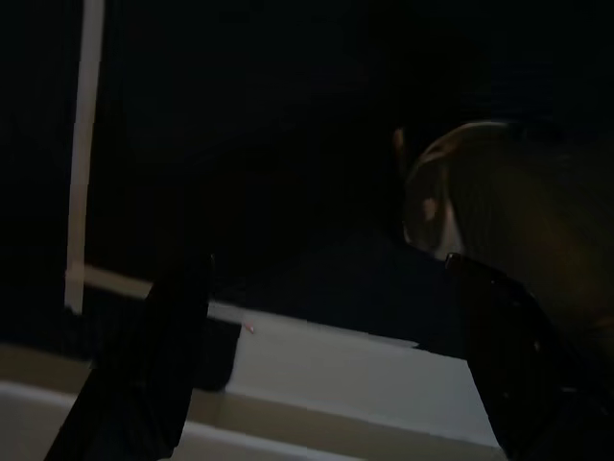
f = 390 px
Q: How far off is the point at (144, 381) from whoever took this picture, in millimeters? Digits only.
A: 64
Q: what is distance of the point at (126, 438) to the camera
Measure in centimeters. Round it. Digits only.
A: 6
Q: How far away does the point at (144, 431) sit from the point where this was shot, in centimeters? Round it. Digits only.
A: 7
